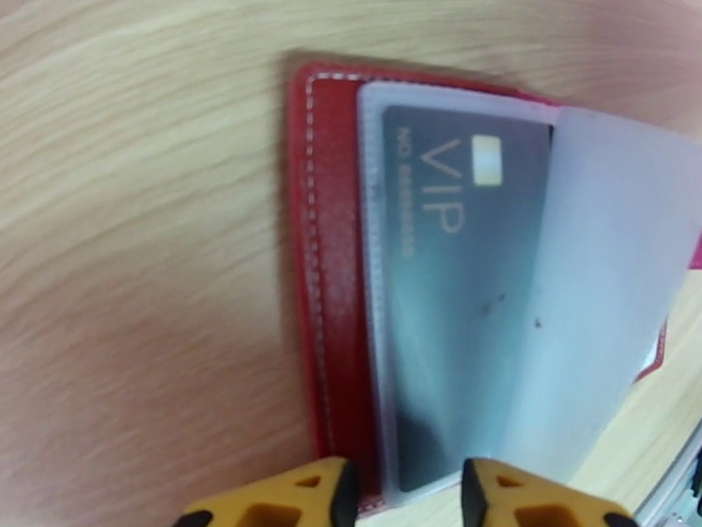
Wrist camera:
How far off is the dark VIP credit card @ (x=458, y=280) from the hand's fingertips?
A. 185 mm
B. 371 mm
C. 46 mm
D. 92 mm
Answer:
C
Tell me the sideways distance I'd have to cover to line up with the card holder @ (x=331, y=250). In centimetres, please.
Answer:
1.5 cm to the left
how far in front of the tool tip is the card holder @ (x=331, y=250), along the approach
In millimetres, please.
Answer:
16 mm
